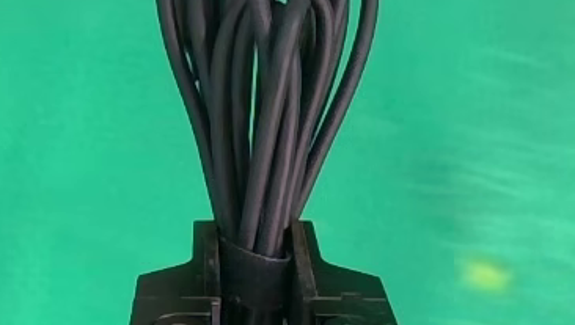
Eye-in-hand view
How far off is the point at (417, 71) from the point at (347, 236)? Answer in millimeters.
63 millimeters
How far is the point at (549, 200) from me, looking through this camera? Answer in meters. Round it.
0.25 meters
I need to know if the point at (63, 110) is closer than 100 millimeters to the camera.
no
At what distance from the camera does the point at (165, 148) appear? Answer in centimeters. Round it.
26 centimeters
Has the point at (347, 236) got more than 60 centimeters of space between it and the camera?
no
